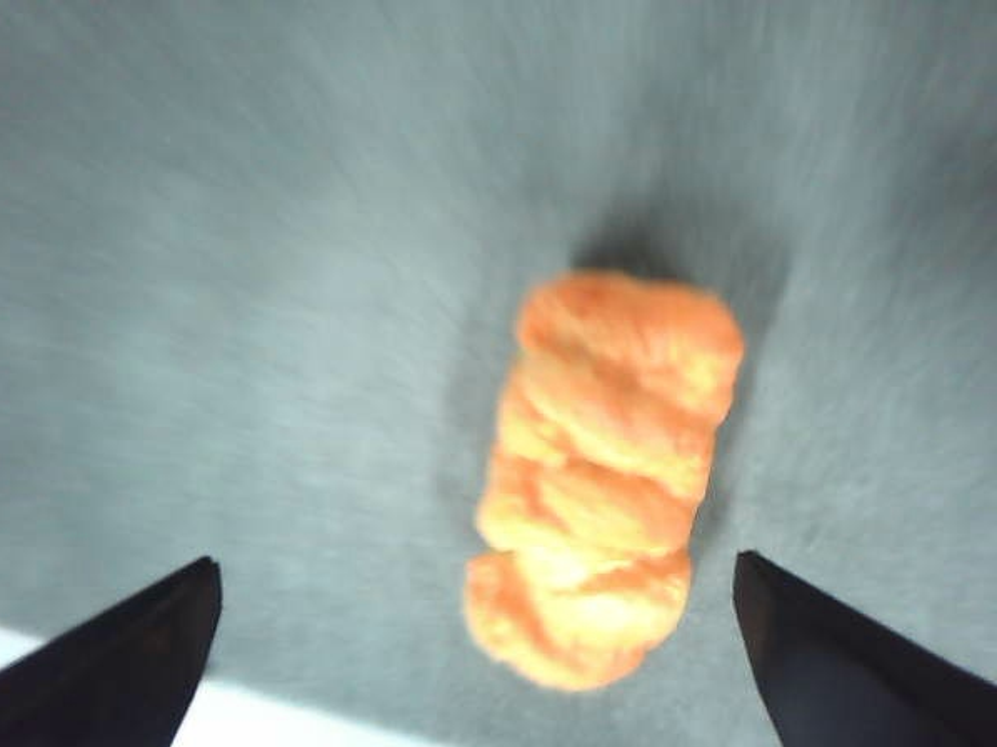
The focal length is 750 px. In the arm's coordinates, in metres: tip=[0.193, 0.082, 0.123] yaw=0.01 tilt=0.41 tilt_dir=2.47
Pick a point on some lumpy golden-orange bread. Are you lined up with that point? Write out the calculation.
Lumpy golden-orange bread: at (617, 396)
Going straight down, the gripper lands at: (565, 490)
Error right in the picture ≈ 0.011 m
Error up in the picture ≈ 0.024 m
Picture right, in the arm's axes = (cos(yaw), sin(yaw)) = (cos(0.01), sin(0.01)) = (1.000, 0.010)
Picture up, in the arm's axes = (-sin(yaw), cos(yaw)) = (-0.010, 1.000)
Move = error right × picture right + error up × picture up = 0.011 × (1.000, 0.010) + 0.024 × (-0.010, 1.000) = (0.011, 0.024) m
New position = tip + move = (0.193, 0.082) + (0.011, 0.024) = (0.204, 0.106) m
Length of the move = √(0.011² + 0.024²) = 0.026 m
Lined up (within 0.02 m)? 0.026 ≥ 0.02, so no
